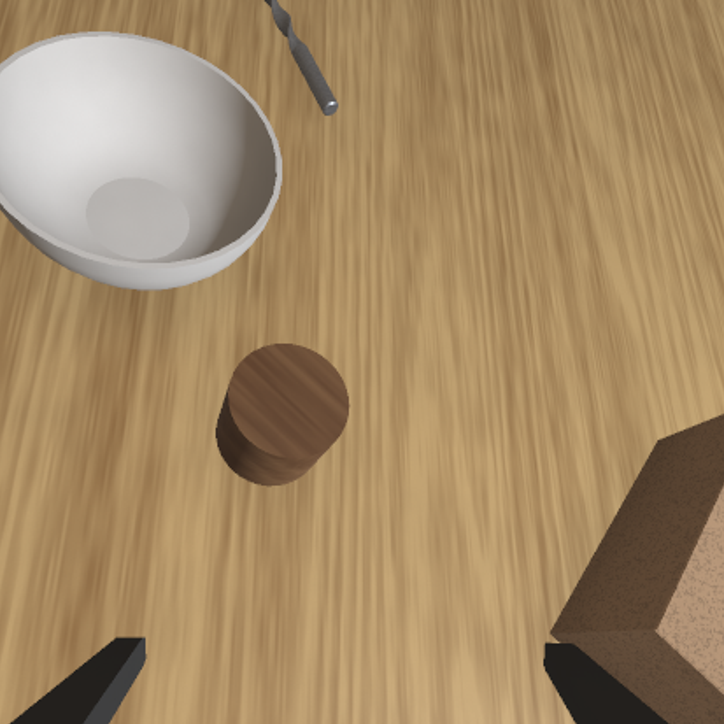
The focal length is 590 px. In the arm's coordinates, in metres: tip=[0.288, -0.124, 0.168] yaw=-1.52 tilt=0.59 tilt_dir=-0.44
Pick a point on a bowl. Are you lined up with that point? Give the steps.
Bowl: pixel (127, 158)
Spot straight below the gripper: (260, 648)
Gap right in the image ≈ -0.096 m
Gap up in the image ≈ 0.262 m
Image right, in the arm's axes = (cos(yaw), sin(yaw)) = (cos(-1.52), sin(-1.52)) = (0.051, -0.999)
Image up, in the arm's axes = (-sin(yaw), cos(yaw)) = (0.999, 0.051)
Move = gap right * image right + gap up * image up = -0.096 * (0.051, -0.999) + 0.262 * (0.999, 0.051) = (0.257, 0.109) m
Target = tip + move = (0.288, -0.124) + (0.257, 0.109) = (0.545, -0.015) m
Distance to move = sqrt(0.257^2 + 0.109^2) = 0.279 m
Lined up (within 0.02 m)? 0.279 >= 0.02, so no
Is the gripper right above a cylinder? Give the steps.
Cylinder: pixel (281, 414)
Spot straight below the gripper: (260, 648)
Gap right in the image ≈ -0.006 m (measured in the arm's xy plane; from this camera angle, the point appears right of the landing spot)
Gap up in the image ≈ 0.098 m
Image right, in the arm's axes = (cos(yaw), sin(yaw)) = (cos(-1.52), sin(-1.52)) = (0.051, -0.999)
Image up, in the arm's axes = (-sin(yaw), cos(yaw)) = (0.999, 0.051)
Move = gap right * image right + gap up * image up = -0.006 * (0.051, -0.999) + 0.098 * (0.999, 0.051) = (0.098, 0.011) m
Target = tip + move = (0.288, -0.124) + (0.098, 0.011) = (0.386, -0.113) m
Distance to move = sqrt(0.098^2 + 0.011^2) = 0.099 m
Lined up (within 0.02 m)? 0.099 >= 0.02, so no
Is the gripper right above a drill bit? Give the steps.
Drill bit: pixel (304, 60)
Spot straight below the gripper: (260, 648)
Gap right in the image ≈ 0.004 m
Gap up in the image ≈ 0.376 m
Image right, in the arm's axes = (cos(yaw), sin(yaw)) = (cos(-1.52), sin(-1.52)) = (0.051, -0.999)
Image up, in the arm's axes = (-sin(yaw), cos(yaw)) = (0.999, 0.051)
Move = gap right * image right + gap up * image up = 0.004 * (0.051, -0.999) + 0.376 * (0.999, 0.051) = (0.376, 0.015) m
Target = tip + move = (0.288, -0.124) + (0.376, 0.015) = (0.664, -0.109) m
Distance to move = sqrt(0.376^2 + 0.015^2) = 0.376 m
Lined up (within 0.02 m)? 0.376 >= 0.02, so no
